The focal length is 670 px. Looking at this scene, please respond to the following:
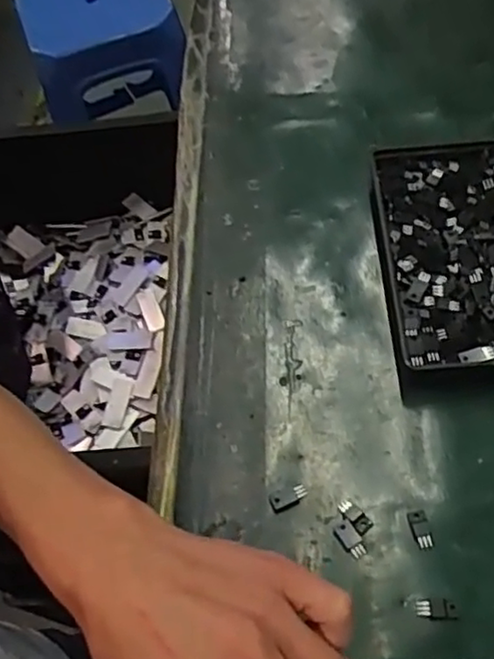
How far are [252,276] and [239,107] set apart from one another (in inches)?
7.52

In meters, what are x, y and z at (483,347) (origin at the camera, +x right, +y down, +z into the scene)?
(0.154, 0.012, 0.431)

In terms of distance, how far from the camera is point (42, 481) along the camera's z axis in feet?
1.131

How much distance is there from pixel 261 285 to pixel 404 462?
168 millimetres

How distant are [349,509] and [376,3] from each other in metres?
0.532

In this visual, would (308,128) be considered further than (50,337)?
No

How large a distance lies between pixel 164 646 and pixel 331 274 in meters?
0.305

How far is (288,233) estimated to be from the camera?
524 mm

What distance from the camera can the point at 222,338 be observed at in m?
0.471

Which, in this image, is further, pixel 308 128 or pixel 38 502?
pixel 308 128

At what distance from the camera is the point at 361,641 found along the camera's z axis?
1.159 ft

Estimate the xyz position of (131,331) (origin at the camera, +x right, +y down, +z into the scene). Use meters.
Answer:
(-0.126, 0.003, 0.746)

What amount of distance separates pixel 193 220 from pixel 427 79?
9.84 inches

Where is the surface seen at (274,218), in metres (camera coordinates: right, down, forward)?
(0.022, -0.087, 0.533)

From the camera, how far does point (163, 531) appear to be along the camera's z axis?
1.021 ft

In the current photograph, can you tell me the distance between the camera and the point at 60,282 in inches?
32.41

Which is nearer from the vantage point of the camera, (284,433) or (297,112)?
(284,433)

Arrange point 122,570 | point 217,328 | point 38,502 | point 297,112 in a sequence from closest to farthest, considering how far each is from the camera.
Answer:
point 122,570 < point 38,502 < point 217,328 < point 297,112

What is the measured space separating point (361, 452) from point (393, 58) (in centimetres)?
40.7

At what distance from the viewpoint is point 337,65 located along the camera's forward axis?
63.4cm

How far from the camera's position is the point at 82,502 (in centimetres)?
32.8

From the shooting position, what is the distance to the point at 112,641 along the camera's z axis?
277 millimetres

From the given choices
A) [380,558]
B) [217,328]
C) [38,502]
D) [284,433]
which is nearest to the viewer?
[38,502]
